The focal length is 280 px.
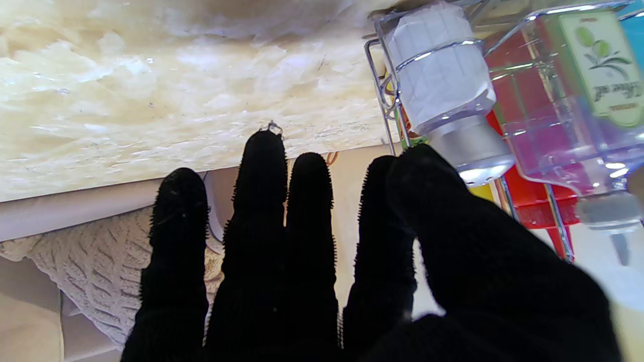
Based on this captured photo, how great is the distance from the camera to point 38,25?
0.11m

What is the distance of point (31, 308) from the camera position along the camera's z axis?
29.8 cm

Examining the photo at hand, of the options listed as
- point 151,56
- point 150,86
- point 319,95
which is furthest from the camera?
point 319,95

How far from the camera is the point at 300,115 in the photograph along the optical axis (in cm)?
26.7

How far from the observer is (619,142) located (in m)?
0.11

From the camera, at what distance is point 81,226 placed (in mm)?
345

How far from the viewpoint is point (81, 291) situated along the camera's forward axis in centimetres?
31.1

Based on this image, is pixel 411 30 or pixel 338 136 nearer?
pixel 411 30

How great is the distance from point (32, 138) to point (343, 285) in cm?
36.2

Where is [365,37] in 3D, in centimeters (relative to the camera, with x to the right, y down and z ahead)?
(3.3, -8.5, 16.5)

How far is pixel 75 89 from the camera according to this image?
15.4 cm

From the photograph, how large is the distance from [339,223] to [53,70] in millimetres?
357

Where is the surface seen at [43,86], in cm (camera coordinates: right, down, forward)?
(-14.3, -5.0, 14.5)

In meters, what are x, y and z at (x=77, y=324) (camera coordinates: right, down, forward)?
(-0.261, 0.164, 0.304)

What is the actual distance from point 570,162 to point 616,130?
1.9 centimetres

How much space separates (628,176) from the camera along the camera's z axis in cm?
11.5

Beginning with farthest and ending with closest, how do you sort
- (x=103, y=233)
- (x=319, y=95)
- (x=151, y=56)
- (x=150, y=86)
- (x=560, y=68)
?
(x=103, y=233) > (x=319, y=95) > (x=150, y=86) > (x=151, y=56) > (x=560, y=68)

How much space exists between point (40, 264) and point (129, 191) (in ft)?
0.40

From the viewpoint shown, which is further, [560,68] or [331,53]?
[331,53]

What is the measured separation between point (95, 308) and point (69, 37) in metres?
0.32

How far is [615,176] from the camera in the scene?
0.381 feet

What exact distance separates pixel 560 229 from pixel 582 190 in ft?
0.18
